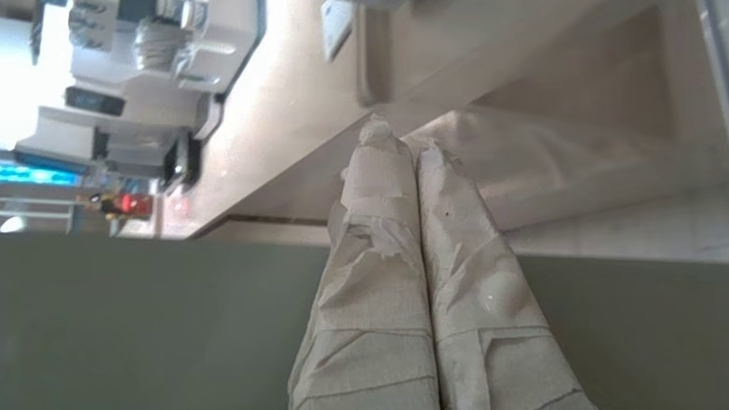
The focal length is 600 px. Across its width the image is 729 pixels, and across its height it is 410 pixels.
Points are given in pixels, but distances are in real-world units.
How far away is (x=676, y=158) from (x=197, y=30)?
890 millimetres

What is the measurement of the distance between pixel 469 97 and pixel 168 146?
115.6 centimetres

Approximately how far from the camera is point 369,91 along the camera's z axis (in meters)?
0.69

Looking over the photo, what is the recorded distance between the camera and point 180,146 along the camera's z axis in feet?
5.33

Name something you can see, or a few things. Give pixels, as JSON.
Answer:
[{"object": "glass", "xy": [600, 145]}]

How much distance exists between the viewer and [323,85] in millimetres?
867

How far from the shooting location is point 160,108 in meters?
1.48

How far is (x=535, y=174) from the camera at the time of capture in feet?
3.73

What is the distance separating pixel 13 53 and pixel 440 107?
4.765 ft

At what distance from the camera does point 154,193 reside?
5.953 feet

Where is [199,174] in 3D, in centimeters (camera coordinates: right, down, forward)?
(-44.6, -8.2, 162.9)

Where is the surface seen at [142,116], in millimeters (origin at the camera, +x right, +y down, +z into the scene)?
(-546, -219, 1482)

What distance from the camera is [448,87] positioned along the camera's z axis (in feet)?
2.09

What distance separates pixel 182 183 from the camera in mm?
1699
